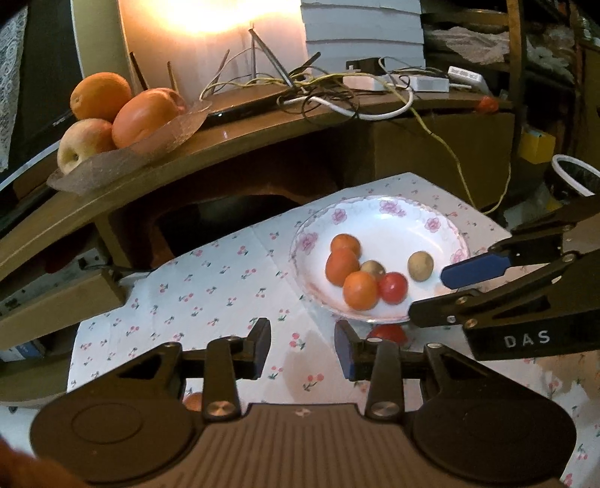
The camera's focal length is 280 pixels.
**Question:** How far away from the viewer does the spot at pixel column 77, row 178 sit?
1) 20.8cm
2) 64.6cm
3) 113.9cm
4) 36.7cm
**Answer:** 1)

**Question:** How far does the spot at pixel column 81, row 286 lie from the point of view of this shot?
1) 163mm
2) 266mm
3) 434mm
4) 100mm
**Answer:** 2)

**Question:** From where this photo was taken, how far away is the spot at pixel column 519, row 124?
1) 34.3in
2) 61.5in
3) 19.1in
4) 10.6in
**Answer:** 3)

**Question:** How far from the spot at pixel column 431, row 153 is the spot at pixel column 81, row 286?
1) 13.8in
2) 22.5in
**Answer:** 2)

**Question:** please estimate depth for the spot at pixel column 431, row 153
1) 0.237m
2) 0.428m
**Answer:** 2)

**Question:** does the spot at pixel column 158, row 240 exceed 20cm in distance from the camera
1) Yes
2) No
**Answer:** 1)

